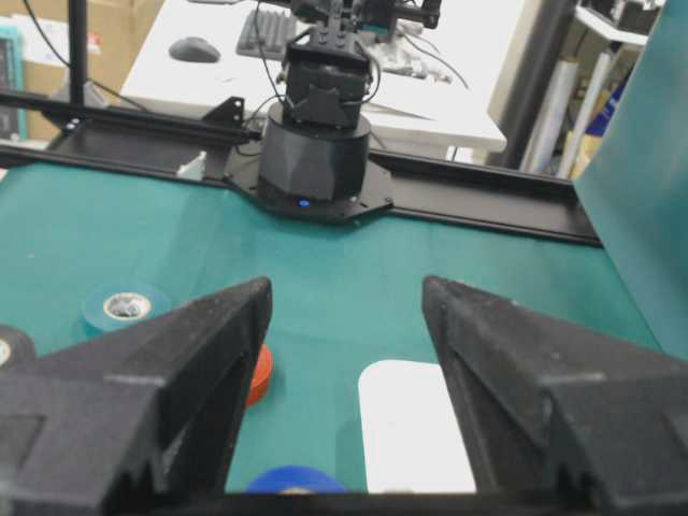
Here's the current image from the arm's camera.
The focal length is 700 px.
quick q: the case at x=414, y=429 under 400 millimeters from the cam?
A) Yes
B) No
B)
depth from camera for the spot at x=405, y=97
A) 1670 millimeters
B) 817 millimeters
A)
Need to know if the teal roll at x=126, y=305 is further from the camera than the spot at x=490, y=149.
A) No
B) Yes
A)
